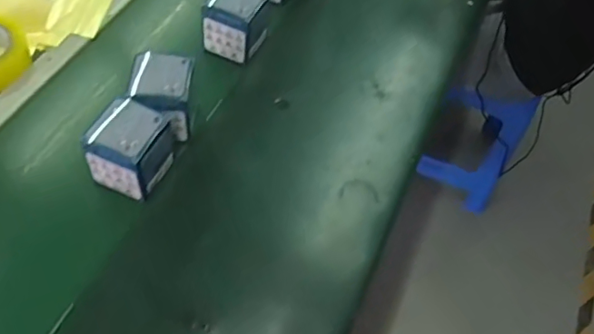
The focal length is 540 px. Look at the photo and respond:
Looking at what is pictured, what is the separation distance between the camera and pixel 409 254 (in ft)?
4.678

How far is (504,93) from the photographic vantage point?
131.9cm

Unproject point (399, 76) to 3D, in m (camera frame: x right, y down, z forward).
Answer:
(0.179, -0.158, 0.951)

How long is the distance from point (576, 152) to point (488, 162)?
0.434 metres

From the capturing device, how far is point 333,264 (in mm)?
701

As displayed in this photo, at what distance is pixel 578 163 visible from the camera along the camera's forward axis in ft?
5.721

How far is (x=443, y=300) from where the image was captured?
55.50 inches

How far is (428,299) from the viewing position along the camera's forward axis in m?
1.399

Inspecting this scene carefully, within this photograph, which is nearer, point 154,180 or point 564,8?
point 154,180

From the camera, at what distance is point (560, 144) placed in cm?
170.1

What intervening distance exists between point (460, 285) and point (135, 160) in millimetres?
1052

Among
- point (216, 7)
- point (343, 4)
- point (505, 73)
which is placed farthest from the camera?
point (505, 73)

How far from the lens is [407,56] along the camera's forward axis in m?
0.994

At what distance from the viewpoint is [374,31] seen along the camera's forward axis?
1050 mm

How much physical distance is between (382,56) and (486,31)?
404mm

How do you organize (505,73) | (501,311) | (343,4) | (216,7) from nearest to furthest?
(216,7) → (343,4) → (505,73) → (501,311)

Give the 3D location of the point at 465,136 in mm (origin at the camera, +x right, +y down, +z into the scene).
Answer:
(555, -100, 1791)

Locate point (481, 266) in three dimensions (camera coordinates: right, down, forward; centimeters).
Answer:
(50.5, 27.2, 148.6)

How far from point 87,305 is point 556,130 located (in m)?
1.513

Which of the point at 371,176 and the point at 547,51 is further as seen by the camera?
the point at 547,51

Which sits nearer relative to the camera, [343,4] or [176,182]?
[176,182]

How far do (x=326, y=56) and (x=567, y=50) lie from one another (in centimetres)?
80.4

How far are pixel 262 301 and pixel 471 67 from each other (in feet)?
2.971
